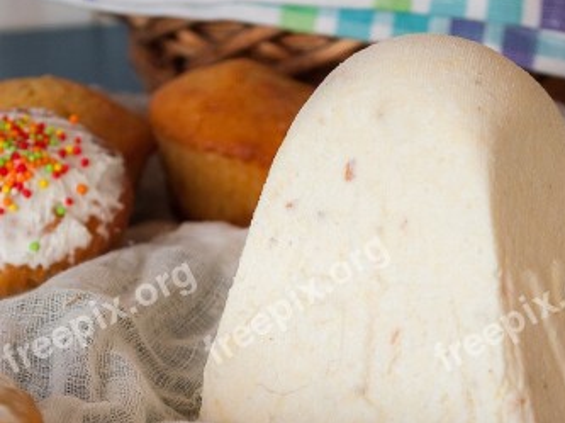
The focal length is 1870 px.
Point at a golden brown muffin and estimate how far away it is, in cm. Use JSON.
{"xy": [223, 135], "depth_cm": 65.5}
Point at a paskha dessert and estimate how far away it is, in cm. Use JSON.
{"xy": [436, 287], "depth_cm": 52.5}
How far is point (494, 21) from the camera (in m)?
0.680
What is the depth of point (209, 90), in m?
0.669
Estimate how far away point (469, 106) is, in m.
0.523
